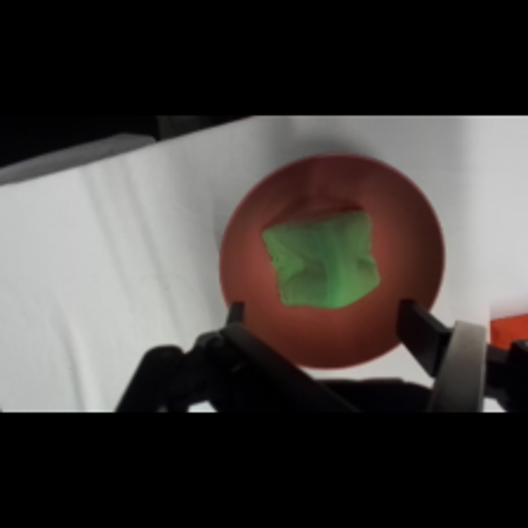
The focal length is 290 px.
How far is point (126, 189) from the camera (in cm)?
26.7
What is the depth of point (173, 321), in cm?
30.1
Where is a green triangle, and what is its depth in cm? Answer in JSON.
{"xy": [321, 258], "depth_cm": 24.1}
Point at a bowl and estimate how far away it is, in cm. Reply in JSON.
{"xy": [241, 276], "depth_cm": 25.1}
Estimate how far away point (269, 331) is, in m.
0.257
